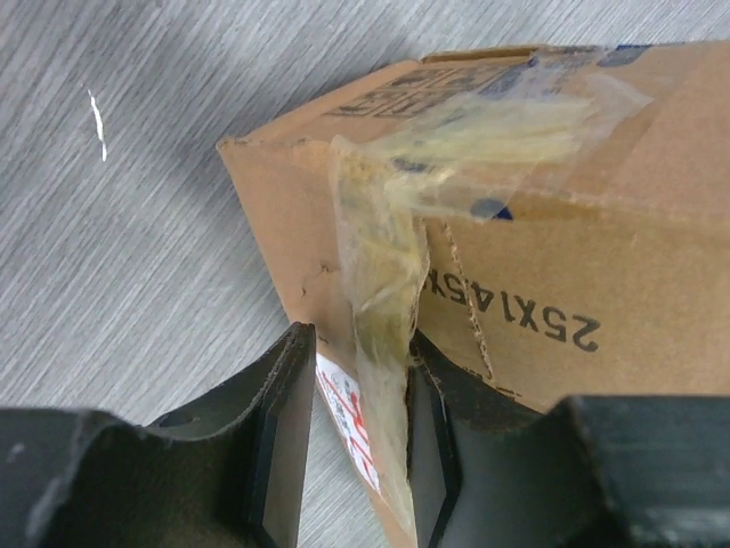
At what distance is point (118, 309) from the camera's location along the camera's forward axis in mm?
189

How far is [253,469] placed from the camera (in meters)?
0.066

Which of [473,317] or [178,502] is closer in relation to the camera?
[178,502]

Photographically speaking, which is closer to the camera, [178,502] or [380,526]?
[178,502]

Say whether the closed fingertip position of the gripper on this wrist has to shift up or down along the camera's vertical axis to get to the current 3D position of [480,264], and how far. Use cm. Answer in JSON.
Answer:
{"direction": "up", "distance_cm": 2.1}

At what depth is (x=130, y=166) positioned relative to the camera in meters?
0.165

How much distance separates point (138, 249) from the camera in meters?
0.180

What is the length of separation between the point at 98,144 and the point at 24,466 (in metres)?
0.158

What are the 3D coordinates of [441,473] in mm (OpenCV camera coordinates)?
(12, 32, 72)

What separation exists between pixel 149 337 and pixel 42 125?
94 millimetres

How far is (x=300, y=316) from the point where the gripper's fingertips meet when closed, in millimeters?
31

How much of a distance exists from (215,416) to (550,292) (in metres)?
0.067

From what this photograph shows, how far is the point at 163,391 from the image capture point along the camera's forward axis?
0.704 ft

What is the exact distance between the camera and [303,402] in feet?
0.384

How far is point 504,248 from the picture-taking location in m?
0.092

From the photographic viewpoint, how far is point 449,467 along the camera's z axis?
6.9cm

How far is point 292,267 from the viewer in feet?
0.510

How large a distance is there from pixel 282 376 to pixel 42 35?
13.6 centimetres

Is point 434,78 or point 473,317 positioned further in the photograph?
point 434,78

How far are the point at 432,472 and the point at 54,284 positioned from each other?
16.8 cm

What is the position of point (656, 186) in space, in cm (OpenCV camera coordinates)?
(4.7, -1.4, 7.1)

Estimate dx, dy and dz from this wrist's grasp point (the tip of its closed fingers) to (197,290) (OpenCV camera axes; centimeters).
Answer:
(-7.1, -1.2, 4.7)

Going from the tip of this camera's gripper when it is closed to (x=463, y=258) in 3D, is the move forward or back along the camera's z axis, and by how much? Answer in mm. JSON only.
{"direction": "back", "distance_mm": 48}

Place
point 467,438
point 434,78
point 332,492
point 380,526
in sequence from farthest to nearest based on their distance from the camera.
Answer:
1. point 380,526
2. point 332,492
3. point 434,78
4. point 467,438

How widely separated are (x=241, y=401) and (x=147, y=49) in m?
0.131

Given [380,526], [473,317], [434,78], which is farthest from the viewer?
[380,526]

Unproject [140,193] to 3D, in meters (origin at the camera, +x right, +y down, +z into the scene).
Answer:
(-0.086, -0.032, 0.170)
